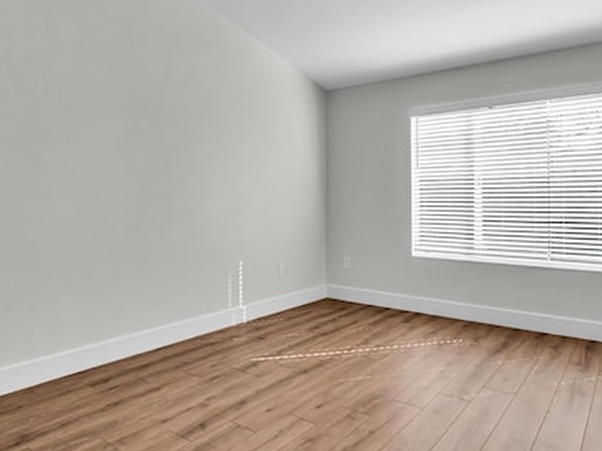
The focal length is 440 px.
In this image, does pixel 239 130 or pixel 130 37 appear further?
pixel 239 130

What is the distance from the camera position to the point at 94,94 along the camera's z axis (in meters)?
2.92

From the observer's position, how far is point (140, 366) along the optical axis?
2.97 m

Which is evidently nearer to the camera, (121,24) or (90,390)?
(90,390)

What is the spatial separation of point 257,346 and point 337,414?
1.23 metres

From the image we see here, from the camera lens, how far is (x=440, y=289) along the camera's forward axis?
451cm

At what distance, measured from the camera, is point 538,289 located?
13.1 ft

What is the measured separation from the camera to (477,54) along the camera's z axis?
405cm

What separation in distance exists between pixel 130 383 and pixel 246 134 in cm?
240

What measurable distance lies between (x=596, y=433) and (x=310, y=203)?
10.9ft

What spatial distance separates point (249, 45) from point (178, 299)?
243 cm

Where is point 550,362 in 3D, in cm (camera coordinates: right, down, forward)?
(174, 96, 323)

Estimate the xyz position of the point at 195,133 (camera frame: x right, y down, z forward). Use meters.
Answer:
(-0.88, -0.77, 3.63)

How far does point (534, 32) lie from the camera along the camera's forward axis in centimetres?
361

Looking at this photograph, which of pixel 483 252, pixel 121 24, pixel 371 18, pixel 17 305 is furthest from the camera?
pixel 483 252

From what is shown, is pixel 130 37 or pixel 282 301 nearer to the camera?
pixel 130 37

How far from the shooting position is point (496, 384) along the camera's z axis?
9.25ft

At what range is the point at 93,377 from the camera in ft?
9.10

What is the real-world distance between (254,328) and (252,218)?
1029mm

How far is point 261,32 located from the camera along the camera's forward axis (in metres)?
4.07

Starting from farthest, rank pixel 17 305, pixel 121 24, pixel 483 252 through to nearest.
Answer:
pixel 483 252
pixel 121 24
pixel 17 305

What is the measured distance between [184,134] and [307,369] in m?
2.04

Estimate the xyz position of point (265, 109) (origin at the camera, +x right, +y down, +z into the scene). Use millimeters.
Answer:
(-356, -1148, 4363)
